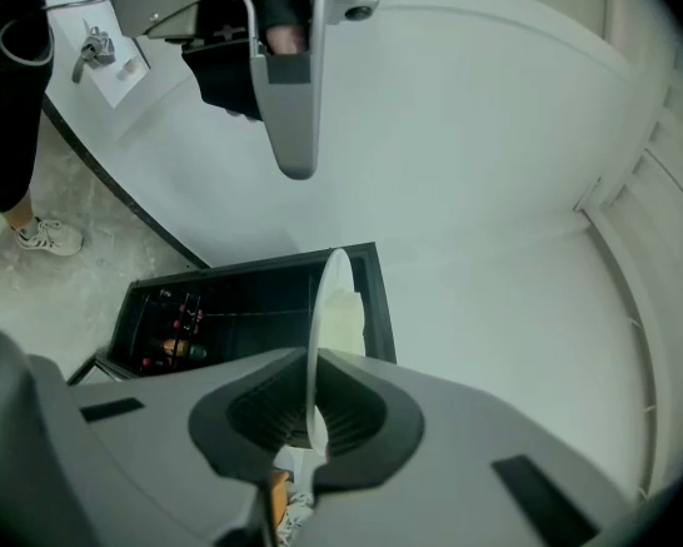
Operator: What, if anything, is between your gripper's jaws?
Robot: A thin, pale disc-like object.
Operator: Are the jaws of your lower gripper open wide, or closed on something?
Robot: Closed on something.
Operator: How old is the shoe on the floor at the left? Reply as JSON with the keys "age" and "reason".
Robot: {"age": null, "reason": "A photo can't show how old the shoe is."}
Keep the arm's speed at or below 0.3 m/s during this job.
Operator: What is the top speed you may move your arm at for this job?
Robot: 0.3 m/s
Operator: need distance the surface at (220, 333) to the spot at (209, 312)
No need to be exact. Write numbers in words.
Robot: eleven centimetres
